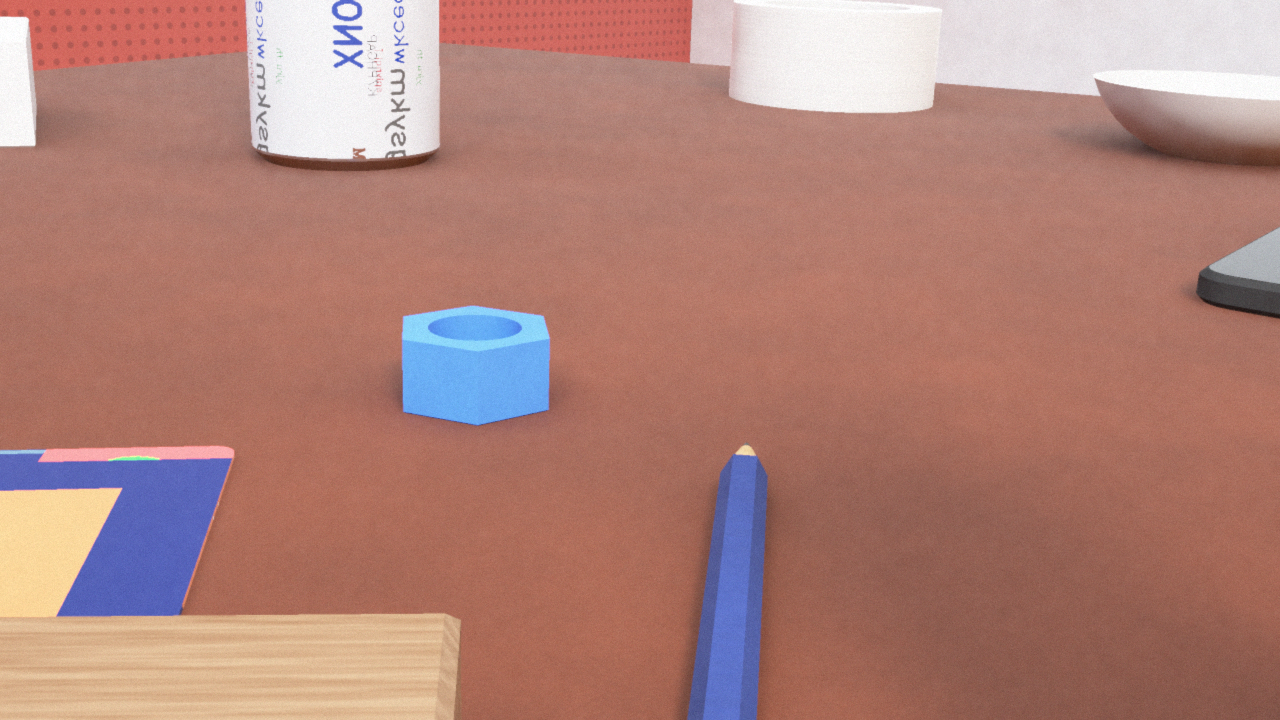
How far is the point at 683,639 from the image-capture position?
173 millimetres

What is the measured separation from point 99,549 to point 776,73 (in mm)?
547

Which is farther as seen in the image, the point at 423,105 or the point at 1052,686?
the point at 423,105

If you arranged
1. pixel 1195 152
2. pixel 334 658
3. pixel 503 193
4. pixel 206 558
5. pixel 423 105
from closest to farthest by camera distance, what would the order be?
pixel 334 658 → pixel 206 558 → pixel 503 193 → pixel 423 105 → pixel 1195 152

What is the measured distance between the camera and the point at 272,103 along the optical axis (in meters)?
0.47

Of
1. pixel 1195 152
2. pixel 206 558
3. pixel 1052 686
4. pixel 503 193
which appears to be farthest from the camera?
pixel 1195 152

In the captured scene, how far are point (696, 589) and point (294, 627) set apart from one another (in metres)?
0.07

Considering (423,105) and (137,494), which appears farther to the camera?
(423,105)

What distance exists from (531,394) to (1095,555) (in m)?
0.10

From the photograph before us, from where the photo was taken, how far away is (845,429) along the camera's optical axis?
248 millimetres

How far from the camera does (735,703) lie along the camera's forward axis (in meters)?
0.15

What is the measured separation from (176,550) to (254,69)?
32.1cm

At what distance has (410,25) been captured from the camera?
47.2 centimetres

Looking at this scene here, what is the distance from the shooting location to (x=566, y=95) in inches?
27.98

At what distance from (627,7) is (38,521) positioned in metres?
4.26

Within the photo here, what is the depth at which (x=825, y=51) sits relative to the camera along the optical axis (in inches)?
26.70

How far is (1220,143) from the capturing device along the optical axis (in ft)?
1.80

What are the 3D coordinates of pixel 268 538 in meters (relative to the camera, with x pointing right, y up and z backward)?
(-0.052, -0.025, -0.196)

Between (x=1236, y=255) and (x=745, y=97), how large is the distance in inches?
14.93

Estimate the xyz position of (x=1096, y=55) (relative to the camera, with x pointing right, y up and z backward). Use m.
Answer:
(1.206, 0.805, -3.702)

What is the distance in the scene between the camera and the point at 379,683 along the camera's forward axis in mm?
118

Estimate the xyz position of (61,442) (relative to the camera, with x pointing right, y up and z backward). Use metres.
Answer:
(-0.094, -0.013, -0.228)
